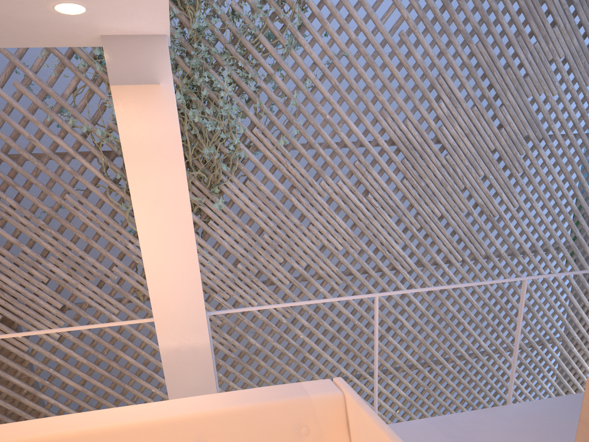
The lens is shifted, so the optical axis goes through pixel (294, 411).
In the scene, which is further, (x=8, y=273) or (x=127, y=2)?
(x=8, y=273)

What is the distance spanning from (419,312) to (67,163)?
11.1 ft

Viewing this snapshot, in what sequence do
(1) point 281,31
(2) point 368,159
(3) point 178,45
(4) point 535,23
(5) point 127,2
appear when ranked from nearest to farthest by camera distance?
(5) point 127,2, (3) point 178,45, (1) point 281,31, (4) point 535,23, (2) point 368,159

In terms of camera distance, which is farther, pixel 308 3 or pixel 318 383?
pixel 308 3

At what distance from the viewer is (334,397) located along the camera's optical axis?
1.17 meters

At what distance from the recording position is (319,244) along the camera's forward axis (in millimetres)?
3028

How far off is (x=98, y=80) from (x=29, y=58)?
1554 millimetres

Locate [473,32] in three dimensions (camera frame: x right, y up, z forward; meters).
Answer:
(1.11, 2.34, 2.92)

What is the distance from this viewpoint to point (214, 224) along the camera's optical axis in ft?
9.13

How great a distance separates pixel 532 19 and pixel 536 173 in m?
0.90

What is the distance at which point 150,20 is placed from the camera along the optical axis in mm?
1024

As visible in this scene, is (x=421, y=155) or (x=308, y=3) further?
(x=421, y=155)

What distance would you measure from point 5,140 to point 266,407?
2.23 metres

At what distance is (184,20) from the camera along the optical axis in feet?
7.82

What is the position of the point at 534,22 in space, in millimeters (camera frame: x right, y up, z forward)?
(1504, 2436, 2964)

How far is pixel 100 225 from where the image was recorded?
8.51 ft

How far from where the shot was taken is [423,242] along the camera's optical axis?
326 cm

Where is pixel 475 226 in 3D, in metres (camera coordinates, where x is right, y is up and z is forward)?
(1.75, 1.79, 4.58)

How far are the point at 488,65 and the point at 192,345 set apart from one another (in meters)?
2.95

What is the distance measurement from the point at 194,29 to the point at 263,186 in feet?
2.61

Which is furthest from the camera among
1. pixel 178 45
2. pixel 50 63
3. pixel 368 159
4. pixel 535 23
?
pixel 368 159

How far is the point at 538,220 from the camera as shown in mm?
4700

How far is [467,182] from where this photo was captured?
3.21 metres
